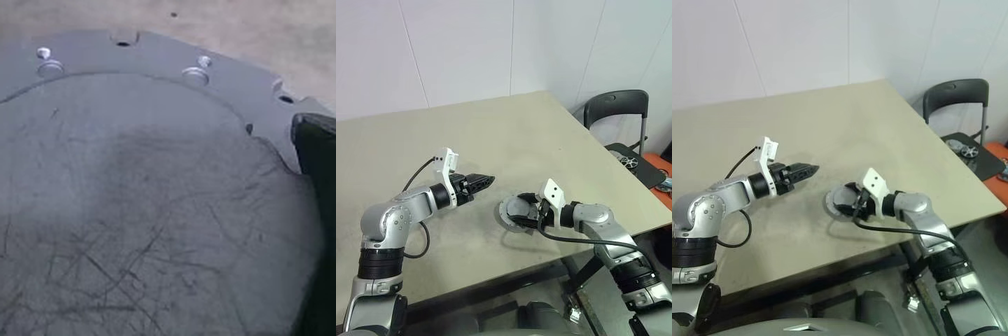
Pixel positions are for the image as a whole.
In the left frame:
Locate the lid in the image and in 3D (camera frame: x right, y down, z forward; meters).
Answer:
[109,233], at (-0.009, 0.010, 0.093)

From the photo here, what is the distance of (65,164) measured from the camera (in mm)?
100

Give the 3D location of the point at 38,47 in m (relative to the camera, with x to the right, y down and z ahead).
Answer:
(-0.026, -0.024, 0.121)

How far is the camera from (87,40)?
0.12 metres

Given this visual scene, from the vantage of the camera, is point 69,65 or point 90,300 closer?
point 90,300

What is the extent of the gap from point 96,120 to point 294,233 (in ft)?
0.12

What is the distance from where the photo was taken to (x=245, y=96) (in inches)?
4.67

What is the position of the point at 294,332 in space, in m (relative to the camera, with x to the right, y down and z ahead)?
(0.016, 0.022, 0.089)

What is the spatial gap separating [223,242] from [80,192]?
2.3cm

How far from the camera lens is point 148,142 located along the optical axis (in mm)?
105

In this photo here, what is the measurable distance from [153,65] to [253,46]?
0.188 ft

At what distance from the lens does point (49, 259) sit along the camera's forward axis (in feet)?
0.29

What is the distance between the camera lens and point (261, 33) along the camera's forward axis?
174mm

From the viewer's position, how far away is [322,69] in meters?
0.17

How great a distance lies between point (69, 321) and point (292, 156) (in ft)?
0.16

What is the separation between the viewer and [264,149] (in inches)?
4.25
